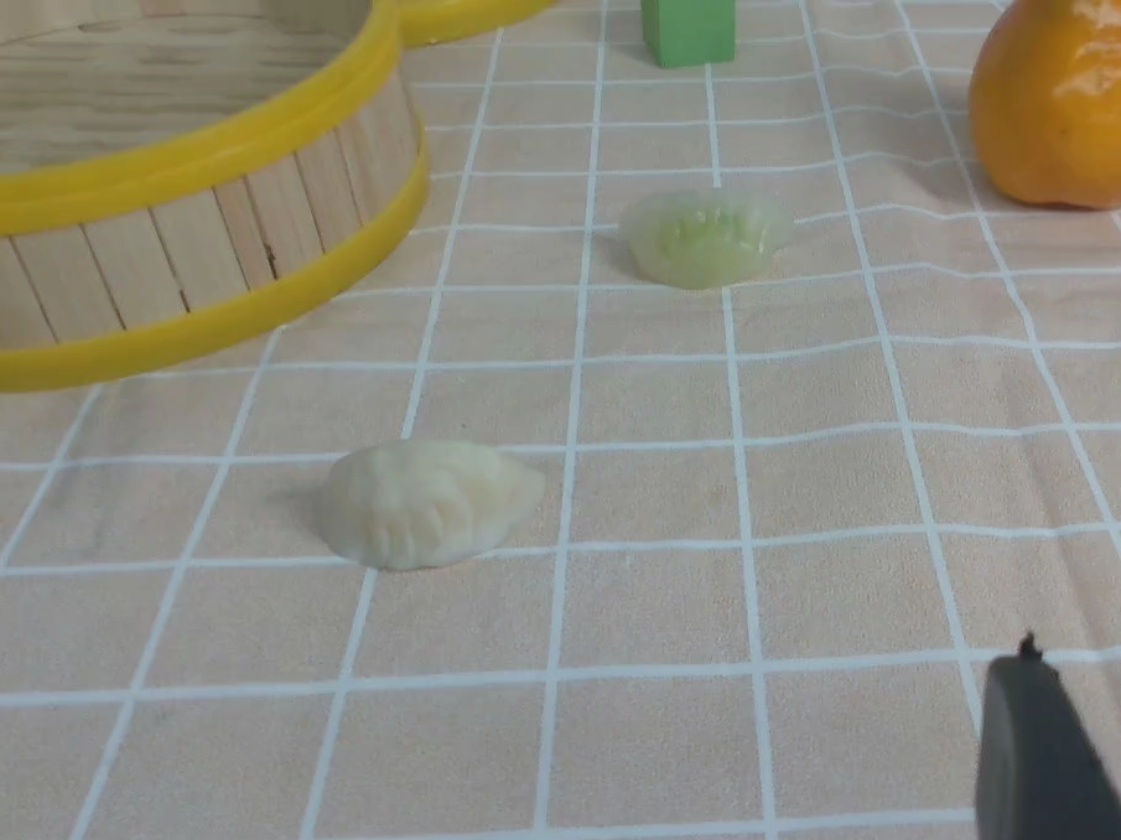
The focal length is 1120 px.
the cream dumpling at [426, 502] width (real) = 3 cm.
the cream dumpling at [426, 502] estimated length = 6 cm.
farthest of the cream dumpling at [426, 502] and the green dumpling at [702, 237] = The green dumpling.
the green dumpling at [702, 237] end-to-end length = 6 cm.
